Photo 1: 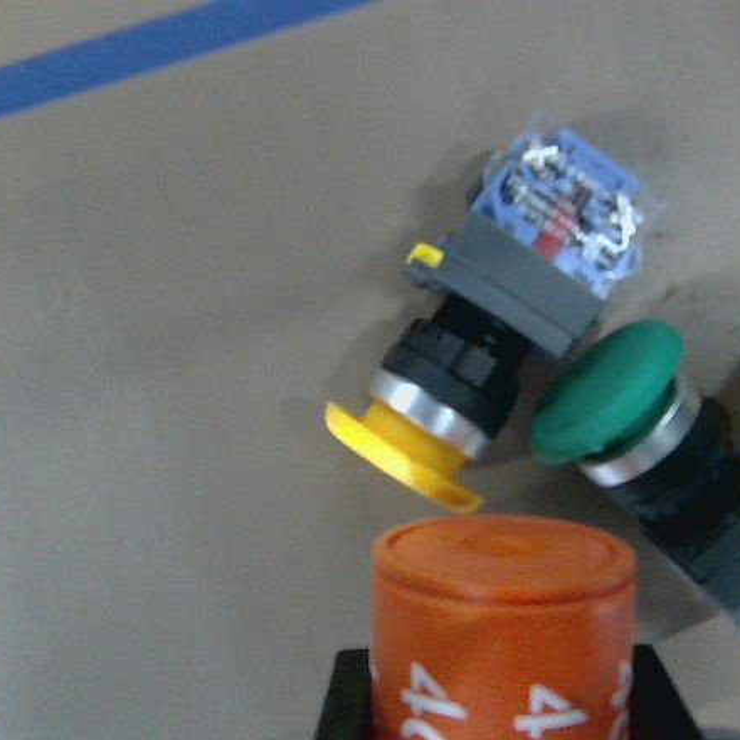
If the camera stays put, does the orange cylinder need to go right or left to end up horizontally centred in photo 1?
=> left
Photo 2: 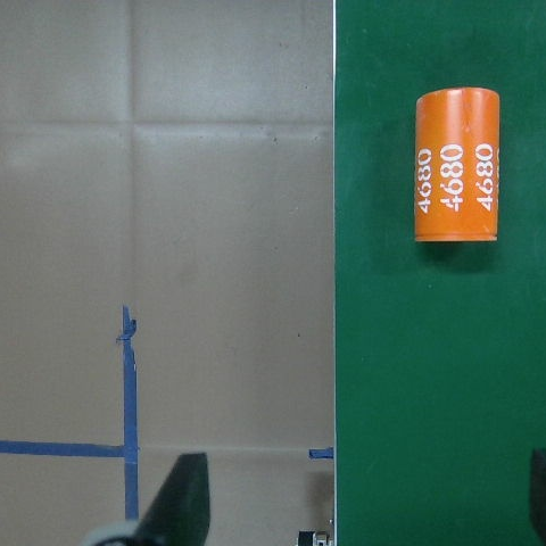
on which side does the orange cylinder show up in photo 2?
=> right
